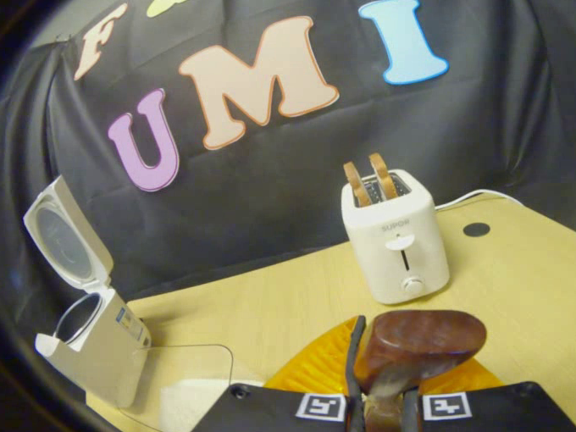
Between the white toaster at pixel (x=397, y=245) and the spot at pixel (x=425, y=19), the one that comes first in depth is the white toaster at pixel (x=397, y=245).
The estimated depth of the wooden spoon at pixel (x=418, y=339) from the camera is 60 mm.
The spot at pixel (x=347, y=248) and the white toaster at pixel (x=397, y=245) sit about 291 mm from each other.
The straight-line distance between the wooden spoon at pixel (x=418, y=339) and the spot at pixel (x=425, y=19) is 782 mm.
